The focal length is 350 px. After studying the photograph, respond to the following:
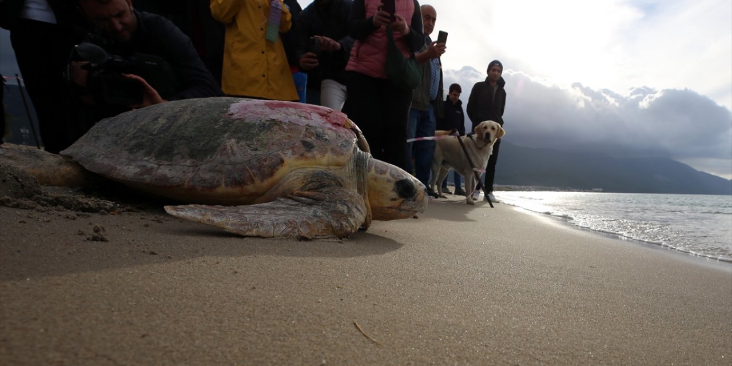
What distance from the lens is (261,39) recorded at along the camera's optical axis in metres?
2.80

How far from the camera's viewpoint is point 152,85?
246 centimetres

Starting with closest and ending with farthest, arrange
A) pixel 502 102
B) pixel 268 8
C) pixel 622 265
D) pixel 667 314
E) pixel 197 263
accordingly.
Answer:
pixel 197 263 < pixel 667 314 < pixel 622 265 < pixel 268 8 < pixel 502 102

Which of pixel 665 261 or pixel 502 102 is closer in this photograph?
pixel 665 261

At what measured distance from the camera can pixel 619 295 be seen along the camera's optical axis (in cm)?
136

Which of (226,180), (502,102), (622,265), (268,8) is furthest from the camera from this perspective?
(502,102)

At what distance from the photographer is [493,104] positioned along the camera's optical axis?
5.68 metres

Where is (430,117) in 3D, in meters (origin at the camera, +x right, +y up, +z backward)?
(0.97, 0.99, -5.32)

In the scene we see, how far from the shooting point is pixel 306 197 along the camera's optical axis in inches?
69.6

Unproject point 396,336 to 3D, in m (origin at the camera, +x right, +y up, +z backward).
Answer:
(0.06, -0.32, -0.74)

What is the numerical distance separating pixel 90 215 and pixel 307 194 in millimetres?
899

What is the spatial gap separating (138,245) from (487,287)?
1.13m

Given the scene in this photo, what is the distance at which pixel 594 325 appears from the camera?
1015 mm

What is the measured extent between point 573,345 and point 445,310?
1.03 ft

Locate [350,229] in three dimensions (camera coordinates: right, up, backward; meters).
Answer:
(-0.07, -0.22, -1.64)

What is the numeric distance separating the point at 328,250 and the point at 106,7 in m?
2.17

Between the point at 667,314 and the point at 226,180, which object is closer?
the point at 667,314

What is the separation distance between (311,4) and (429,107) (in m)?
2.22

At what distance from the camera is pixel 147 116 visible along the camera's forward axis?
2.13 m

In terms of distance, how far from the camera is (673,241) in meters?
3.73

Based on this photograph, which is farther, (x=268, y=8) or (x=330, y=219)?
(x=268, y=8)

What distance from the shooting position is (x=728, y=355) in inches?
39.9

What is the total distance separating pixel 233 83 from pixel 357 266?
2.24m
